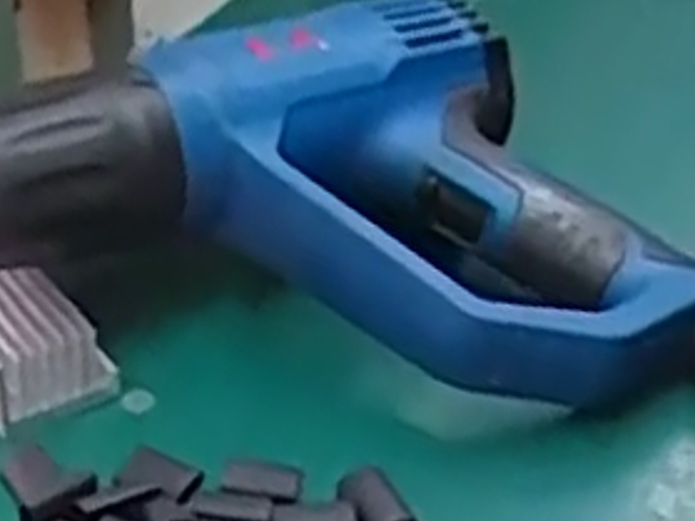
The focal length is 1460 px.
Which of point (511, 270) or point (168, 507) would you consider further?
point (511, 270)

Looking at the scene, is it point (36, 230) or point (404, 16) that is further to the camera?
point (404, 16)

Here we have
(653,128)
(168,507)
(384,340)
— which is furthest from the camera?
(653,128)

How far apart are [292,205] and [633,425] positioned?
0.13 meters

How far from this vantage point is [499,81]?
0.56 meters

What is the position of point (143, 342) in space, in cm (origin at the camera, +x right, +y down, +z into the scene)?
(-7.0, 2.8, 50.1)

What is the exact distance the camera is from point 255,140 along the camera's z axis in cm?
50.0

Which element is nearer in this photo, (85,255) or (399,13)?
(85,255)

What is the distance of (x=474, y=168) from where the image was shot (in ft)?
1.71

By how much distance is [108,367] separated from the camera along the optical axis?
0.49 m

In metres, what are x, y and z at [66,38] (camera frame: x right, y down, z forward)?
(-0.127, -0.100, 0.651)

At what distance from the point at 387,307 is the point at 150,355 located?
85 millimetres

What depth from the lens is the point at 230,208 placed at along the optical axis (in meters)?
0.50

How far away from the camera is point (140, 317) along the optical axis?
0.50 meters

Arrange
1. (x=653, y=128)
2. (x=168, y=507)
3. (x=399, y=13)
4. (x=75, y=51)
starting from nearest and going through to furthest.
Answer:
(x=168, y=507), (x=399, y=13), (x=75, y=51), (x=653, y=128)

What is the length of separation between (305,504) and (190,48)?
0.18 metres

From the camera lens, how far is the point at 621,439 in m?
0.48

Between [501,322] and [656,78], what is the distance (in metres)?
0.35

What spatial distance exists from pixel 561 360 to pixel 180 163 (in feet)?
0.47

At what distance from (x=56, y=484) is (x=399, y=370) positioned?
11.8 cm

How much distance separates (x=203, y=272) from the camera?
1.674 feet

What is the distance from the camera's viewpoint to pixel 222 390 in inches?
19.59

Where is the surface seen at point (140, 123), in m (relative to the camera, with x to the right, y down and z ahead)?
(-0.069, -0.046, 0.484)
